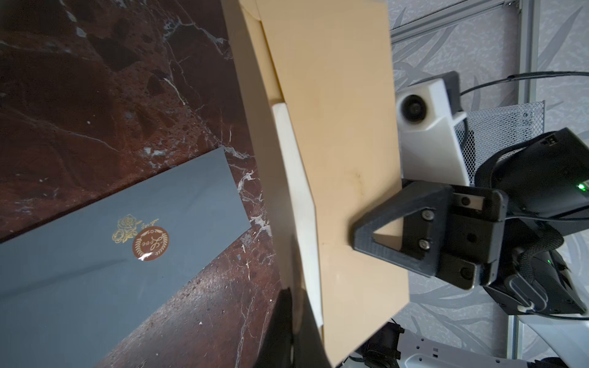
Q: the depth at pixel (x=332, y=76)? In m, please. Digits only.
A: 0.107
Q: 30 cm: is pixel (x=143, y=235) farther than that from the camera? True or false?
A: False.
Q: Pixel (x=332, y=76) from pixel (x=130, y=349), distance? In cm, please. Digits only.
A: 26.4
